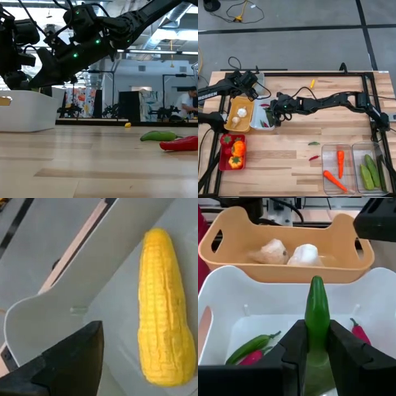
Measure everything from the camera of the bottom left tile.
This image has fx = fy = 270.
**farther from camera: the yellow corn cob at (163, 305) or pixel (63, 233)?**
pixel (63, 233)

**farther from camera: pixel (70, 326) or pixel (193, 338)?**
pixel (70, 326)

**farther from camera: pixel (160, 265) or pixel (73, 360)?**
pixel (160, 265)

